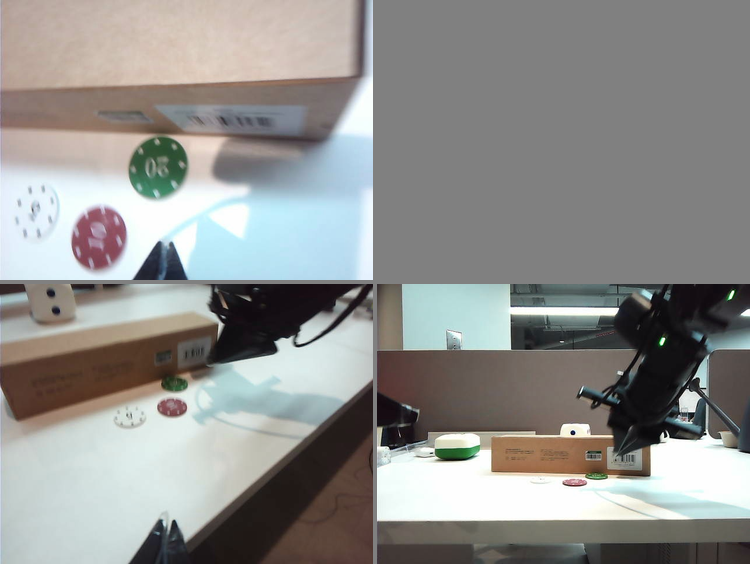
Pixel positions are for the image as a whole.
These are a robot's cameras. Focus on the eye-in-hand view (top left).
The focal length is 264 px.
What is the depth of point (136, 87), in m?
0.098
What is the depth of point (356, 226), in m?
0.122
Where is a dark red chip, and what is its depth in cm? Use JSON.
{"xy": [99, 237], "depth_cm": 16.2}
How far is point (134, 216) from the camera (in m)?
0.160
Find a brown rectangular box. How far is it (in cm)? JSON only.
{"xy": [174, 52], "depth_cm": 9.4}
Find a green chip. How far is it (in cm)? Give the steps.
Position in the image: (157, 167)
Opposite edges: (150, 197), (166, 137)
Apparent span = √((166 − 150)² + (197 − 137)²) = 62 px
True span ≈ 3.7 cm
Depth = focal length × true span / apparent span = 264 × 3.7 / 62 = 15.8 cm
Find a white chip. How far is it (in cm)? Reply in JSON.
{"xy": [36, 211], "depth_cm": 18.3}
